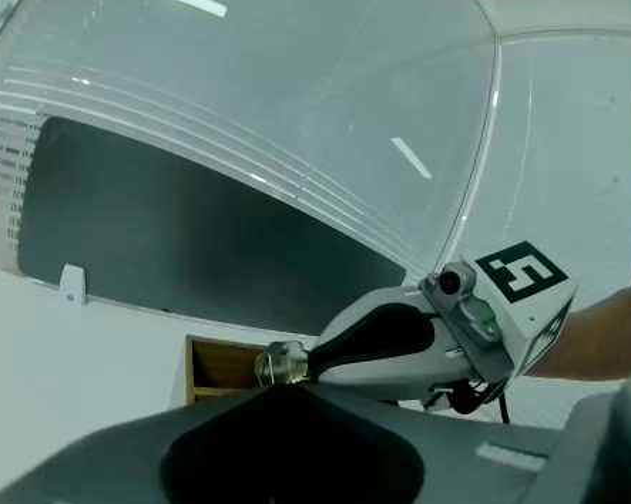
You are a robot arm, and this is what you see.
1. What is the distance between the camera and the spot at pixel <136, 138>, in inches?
Maybe 9.1 inches.
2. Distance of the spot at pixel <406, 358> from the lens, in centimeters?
Roughly 13.3 centimeters.
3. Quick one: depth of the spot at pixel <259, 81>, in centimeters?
Maybe 30.5 centimeters.
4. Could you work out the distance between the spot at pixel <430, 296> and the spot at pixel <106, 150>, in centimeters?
It's about 43.1 centimeters.
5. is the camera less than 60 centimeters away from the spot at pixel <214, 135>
yes
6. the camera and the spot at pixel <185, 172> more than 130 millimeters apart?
yes
